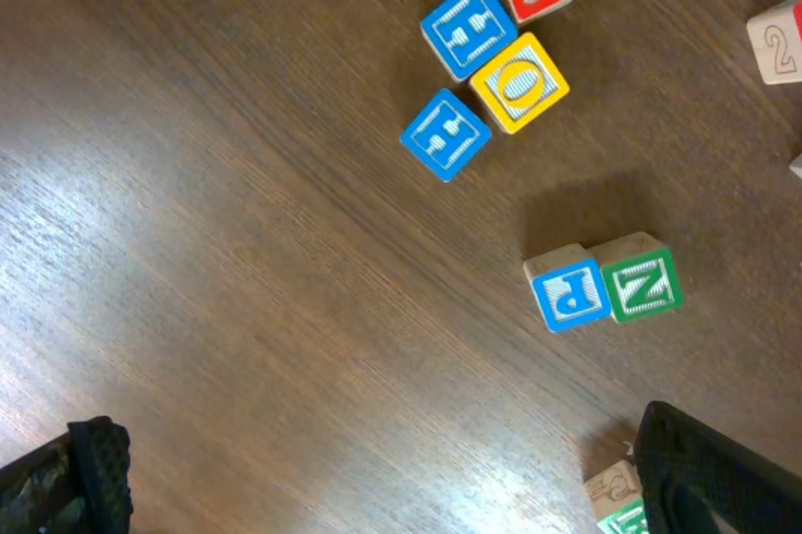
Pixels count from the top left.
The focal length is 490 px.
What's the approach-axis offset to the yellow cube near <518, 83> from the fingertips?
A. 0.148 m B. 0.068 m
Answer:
A. 0.148 m
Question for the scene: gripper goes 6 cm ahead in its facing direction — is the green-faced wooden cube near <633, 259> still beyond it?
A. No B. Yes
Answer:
B. Yes
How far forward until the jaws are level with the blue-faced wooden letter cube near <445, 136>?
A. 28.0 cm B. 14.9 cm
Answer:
B. 14.9 cm
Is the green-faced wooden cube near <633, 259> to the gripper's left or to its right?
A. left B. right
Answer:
B. right
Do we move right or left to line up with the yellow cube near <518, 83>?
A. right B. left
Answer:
A. right
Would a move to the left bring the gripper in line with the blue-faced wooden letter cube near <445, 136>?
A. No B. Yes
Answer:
A. No
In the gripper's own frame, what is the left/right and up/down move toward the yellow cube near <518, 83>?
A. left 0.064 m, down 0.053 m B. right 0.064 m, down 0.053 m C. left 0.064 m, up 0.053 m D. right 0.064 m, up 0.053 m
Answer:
D. right 0.064 m, up 0.053 m
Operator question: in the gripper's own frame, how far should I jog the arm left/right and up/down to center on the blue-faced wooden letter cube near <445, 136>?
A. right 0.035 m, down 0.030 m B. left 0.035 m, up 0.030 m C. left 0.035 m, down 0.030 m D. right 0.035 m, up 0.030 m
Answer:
D. right 0.035 m, up 0.030 m
